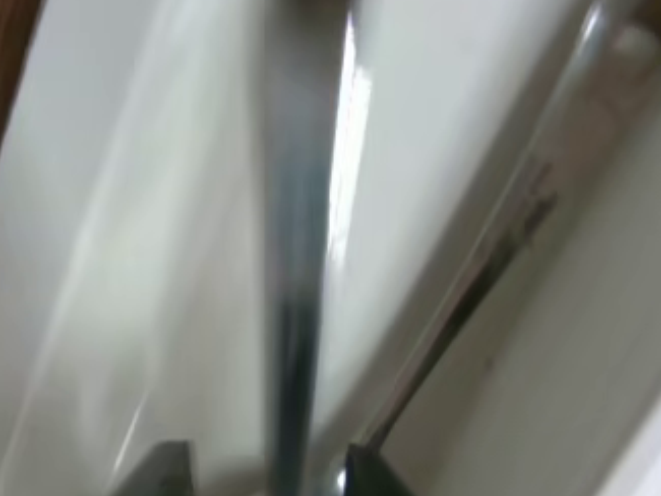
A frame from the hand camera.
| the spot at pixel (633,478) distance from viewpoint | 0.157 meters. |
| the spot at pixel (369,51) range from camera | 0.144 meters. |
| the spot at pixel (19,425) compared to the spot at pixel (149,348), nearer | The spot at pixel (19,425). |
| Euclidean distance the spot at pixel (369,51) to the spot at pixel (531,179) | 0.044 meters. |
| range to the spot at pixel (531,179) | 0.146 meters. |
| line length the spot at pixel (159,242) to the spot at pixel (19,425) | 0.050 meters. |
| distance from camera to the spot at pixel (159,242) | 0.152 meters. |
